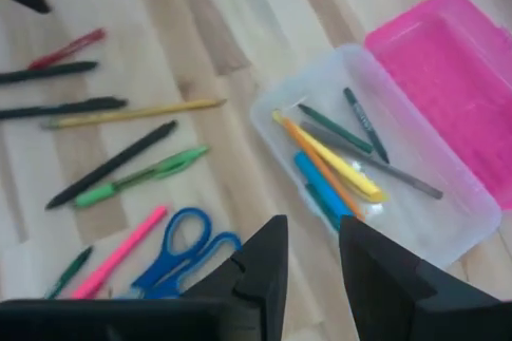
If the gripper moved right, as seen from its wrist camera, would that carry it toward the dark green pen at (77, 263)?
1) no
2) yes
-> 1
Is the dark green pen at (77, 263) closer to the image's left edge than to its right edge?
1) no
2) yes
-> 2
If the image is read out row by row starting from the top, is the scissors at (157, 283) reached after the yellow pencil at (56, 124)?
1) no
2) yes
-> 2
